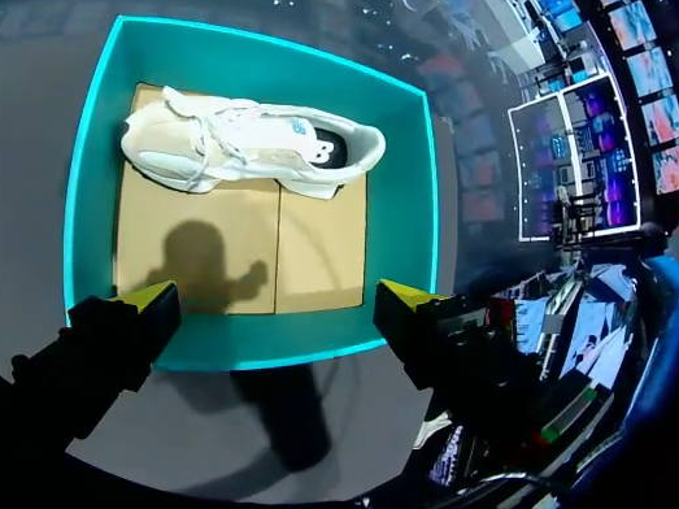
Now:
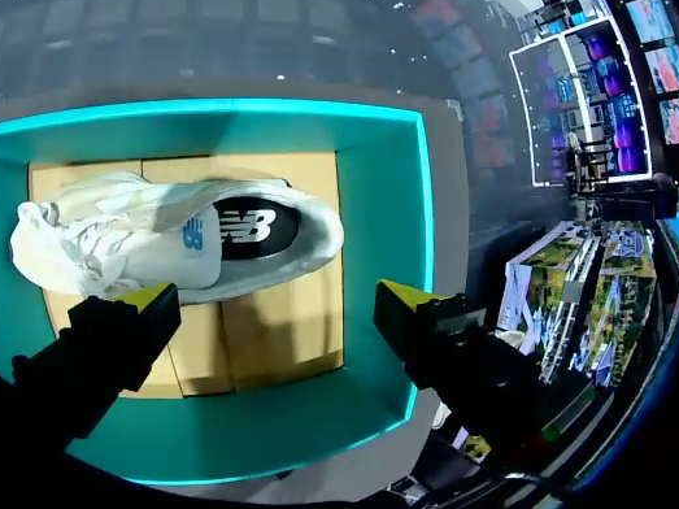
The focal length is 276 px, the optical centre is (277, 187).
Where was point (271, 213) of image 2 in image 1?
[331, 145]
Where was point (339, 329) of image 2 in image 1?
[361, 265]
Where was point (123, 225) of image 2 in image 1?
[255, 112]
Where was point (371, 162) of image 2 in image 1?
[393, 128]
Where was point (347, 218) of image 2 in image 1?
[372, 172]
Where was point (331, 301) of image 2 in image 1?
[357, 238]
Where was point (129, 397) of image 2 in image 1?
hidden
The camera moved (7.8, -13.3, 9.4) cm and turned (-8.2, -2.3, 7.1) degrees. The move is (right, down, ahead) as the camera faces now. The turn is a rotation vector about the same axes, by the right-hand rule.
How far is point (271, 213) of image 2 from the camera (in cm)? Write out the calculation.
Same point in image 1: (331, 145)
Lens distortion: small
Without the rotation = (331, 145) rotated by (8.2, 2.3, -7.1) degrees = (336, 95)
Disparity in y = 95 - 213 = -118 px
Pixels from centre = 95 - 187 = -92 px
Depth = (focal length * move down - pixels from centre * move ahead) / disparity = (276 * (-13.3) - (-92) * 9.4) / (-118) = (-3670.8 - (-864.8)) / (-118) = -2806 / (-118) = 23.8 cm
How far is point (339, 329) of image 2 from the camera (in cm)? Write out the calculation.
Same point in image 1: (361, 265)
Lens distortion: too large to triangulate
Depth: about 30.6 cm
